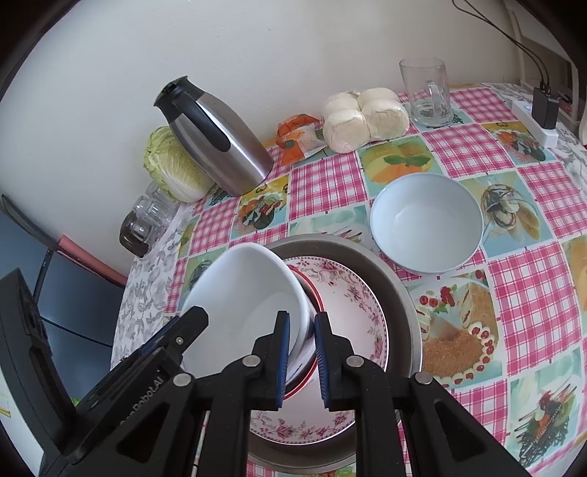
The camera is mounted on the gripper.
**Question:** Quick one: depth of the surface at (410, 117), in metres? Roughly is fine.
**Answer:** 0.33 m

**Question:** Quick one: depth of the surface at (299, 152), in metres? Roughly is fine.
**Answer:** 0.38 m

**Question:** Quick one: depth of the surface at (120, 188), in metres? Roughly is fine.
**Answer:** 0.65 m

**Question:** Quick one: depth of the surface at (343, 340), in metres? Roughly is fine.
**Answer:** 0.09 m

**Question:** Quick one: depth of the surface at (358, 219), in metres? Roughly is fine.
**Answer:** 0.29 m

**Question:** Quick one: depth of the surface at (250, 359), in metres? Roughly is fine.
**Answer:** 0.08 m

